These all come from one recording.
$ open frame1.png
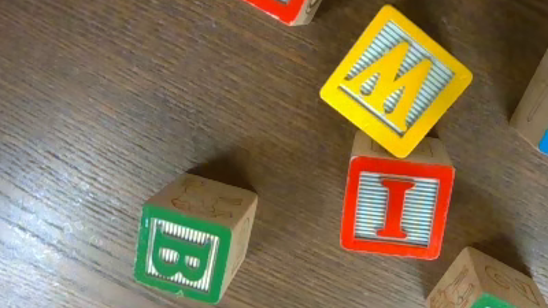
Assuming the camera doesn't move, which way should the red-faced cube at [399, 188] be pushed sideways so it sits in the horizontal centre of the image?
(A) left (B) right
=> (A) left
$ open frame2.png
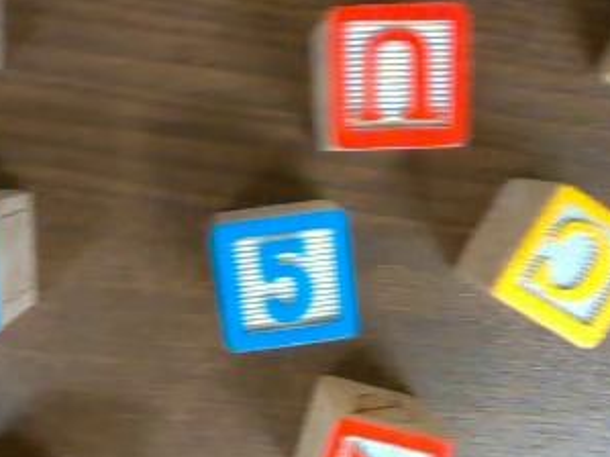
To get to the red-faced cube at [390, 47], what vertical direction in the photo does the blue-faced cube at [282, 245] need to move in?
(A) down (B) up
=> (B) up
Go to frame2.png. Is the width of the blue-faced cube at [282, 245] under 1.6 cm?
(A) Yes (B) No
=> (B) No
